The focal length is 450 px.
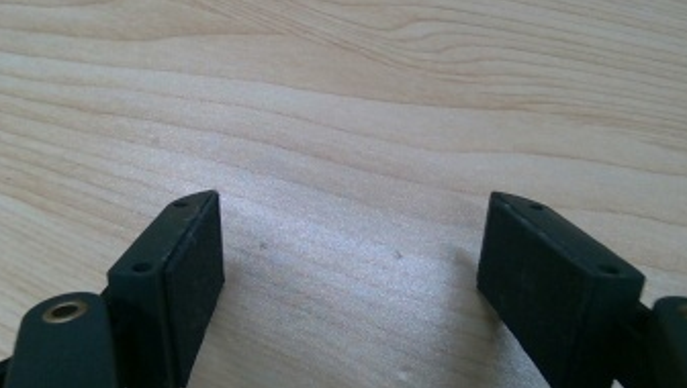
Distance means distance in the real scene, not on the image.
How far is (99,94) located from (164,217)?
0.075m

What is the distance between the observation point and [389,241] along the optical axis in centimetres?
11.1

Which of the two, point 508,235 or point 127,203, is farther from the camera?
point 127,203

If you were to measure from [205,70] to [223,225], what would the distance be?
55 mm

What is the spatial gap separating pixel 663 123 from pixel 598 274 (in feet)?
0.320

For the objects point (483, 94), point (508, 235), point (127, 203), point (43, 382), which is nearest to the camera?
point (43, 382)

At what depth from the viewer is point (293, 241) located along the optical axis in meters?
0.110

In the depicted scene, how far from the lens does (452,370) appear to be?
0.317ft

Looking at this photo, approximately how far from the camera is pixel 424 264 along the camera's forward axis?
109 mm

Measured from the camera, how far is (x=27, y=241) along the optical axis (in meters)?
0.105

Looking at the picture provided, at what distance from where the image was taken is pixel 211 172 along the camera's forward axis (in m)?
0.119

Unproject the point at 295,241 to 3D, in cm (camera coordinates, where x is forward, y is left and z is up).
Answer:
(11.0, 1.2, -1.2)

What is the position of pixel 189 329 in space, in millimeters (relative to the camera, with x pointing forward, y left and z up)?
(71, 25, -22)

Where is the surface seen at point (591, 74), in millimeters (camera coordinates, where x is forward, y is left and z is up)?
(145, -77, 37)

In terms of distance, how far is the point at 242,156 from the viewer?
4.80 inches

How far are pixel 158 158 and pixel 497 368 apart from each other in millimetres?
100

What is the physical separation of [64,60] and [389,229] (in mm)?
116

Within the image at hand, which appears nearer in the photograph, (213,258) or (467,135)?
(213,258)

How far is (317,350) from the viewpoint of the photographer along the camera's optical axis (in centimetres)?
9.7

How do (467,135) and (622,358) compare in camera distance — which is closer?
(622,358)

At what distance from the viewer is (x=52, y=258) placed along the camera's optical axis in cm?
10.4

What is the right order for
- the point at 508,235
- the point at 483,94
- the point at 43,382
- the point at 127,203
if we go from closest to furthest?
the point at 43,382 < the point at 508,235 < the point at 127,203 < the point at 483,94
